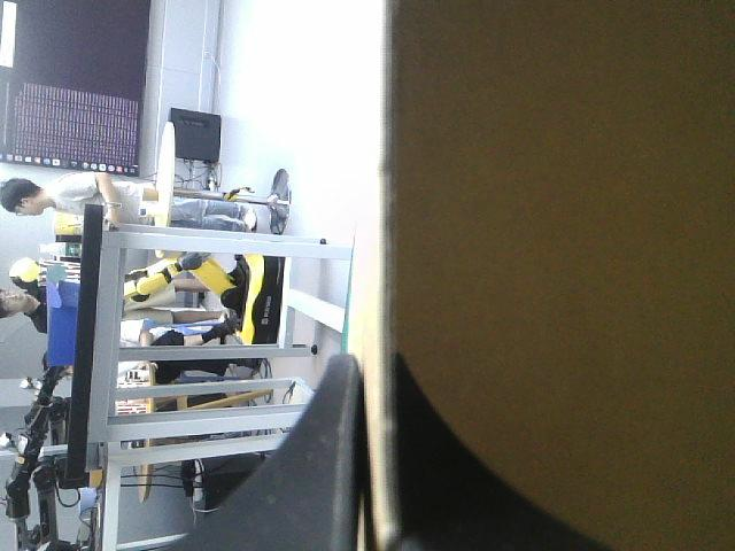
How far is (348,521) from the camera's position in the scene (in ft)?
0.212

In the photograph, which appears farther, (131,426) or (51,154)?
(51,154)

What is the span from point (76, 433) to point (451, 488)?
1.538 m

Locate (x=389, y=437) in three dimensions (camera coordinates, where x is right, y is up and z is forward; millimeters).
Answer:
(4, -28, 84)

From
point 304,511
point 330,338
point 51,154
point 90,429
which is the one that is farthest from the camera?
point 51,154

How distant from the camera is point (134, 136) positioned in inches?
201.78

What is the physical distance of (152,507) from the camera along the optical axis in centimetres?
246.5

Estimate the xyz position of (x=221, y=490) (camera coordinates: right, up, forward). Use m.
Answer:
(-0.551, -0.946, 2.222)

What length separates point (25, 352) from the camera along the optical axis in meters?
4.265

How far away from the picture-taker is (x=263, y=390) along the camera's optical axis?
3128mm

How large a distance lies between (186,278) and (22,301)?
94.3cm

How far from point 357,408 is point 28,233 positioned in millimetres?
5049

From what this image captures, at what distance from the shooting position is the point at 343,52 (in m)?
2.865

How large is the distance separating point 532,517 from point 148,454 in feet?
6.797

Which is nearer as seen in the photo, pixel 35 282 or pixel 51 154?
pixel 35 282

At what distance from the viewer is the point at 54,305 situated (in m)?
1.593

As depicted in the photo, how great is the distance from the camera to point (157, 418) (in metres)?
1.790

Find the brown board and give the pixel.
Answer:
(551, 230)
